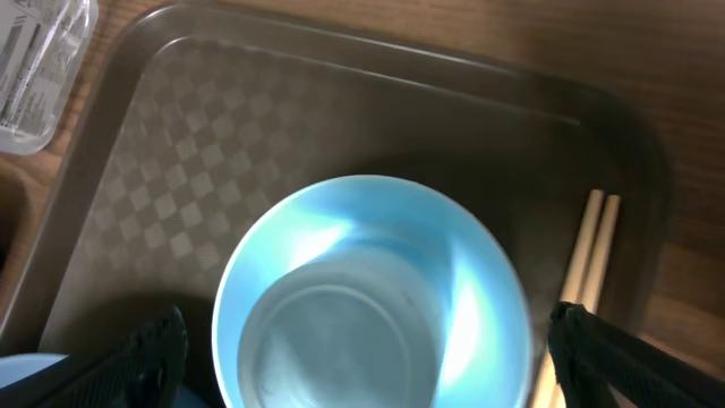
What's the camera's distance to the bowl @ column 370, row 315? Report lengths in inches. Roughly is fine. 4
